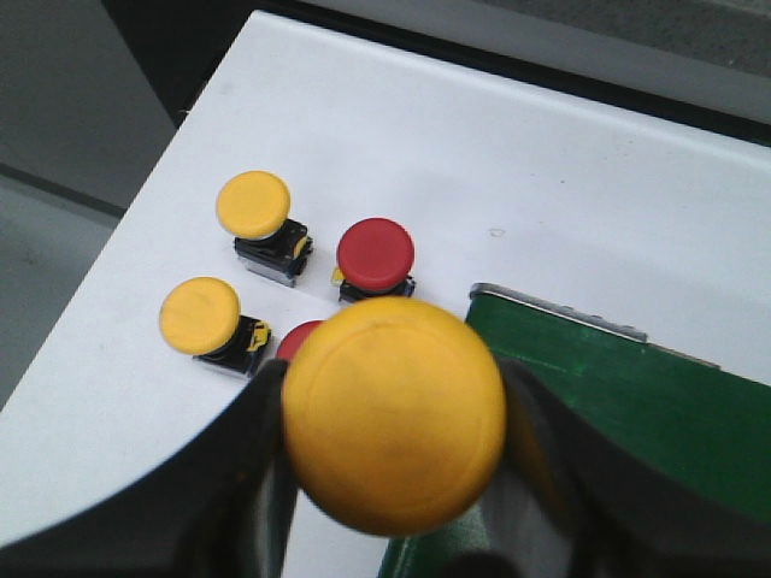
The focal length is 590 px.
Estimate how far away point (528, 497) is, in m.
0.093
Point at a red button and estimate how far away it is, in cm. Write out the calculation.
Location: (375, 255)
Endpoints: (336, 262), (413, 255)
Apparent size = √((413 − 336)² + (262 − 255)²) = 77 px
True size ≈ 3.7 cm
Distance from the camera = focal length × true size ÷ apparent size = 590 × 3.7 ÷ 77 = 28.4 cm
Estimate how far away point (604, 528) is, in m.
0.068
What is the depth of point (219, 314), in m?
0.279
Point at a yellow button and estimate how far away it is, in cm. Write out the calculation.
Location: (394, 410)
Endpoints: (394, 296), (394, 536)
Apparent size = 536 − 296 = 240 px
True size ≈ 4.1 cm
Distance from the camera = focal length × true size ÷ apparent size = 590 × 4.1 ÷ 240 = 10.1 cm
